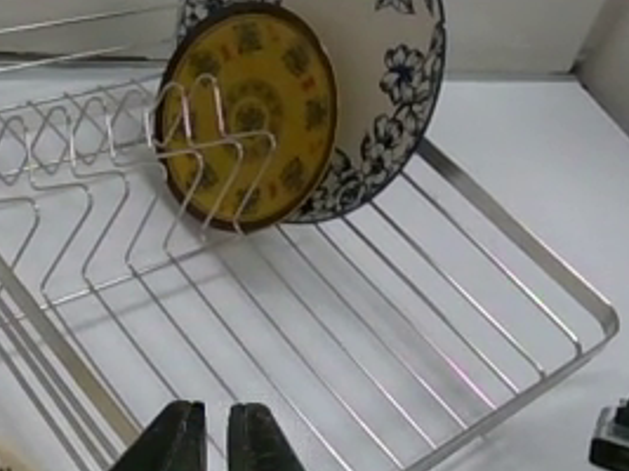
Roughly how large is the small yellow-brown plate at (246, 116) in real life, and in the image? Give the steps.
Physical span ≈ 14.6 cm
Edges: (228, 227), (265, 4)
Apparent span = sqrt((265 - 228)^2 + (227 - 4)^2) = 226 px
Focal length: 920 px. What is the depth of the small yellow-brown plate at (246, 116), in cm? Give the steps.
Depth = focal length * physical span / apparent span = 920 * 14.6 / 226 = 59.4 cm
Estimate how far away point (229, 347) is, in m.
0.577
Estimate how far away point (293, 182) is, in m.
0.591
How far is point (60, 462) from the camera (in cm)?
48.5
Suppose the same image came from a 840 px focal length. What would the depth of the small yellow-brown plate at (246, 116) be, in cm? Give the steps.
Depth = focal length * physical span / apparent span = 840 * 14.6 / 226 = 54.3 cm
